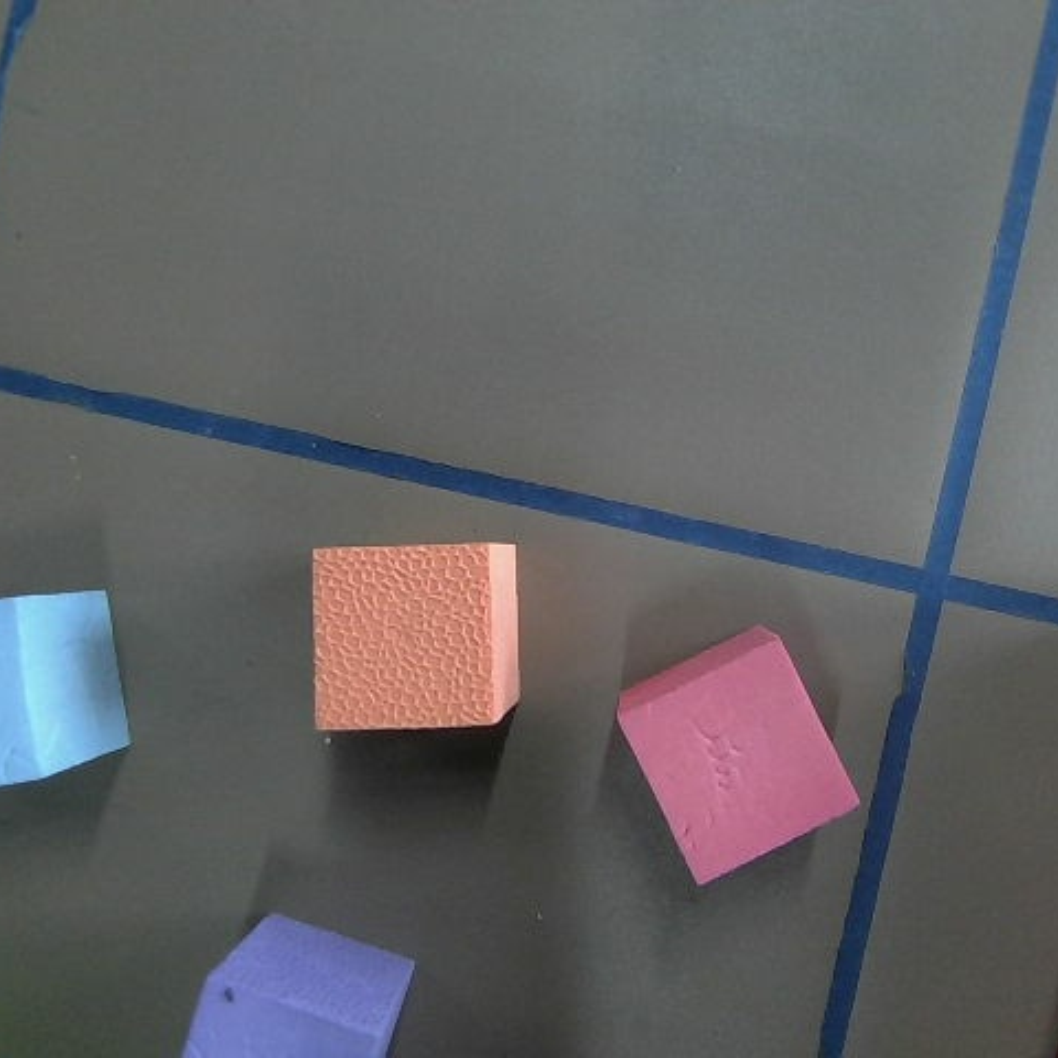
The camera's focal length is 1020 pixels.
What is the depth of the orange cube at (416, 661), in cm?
33.2
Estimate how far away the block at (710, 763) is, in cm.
33.1
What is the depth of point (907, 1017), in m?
0.39
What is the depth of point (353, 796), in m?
0.40
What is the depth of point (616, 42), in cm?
39.7
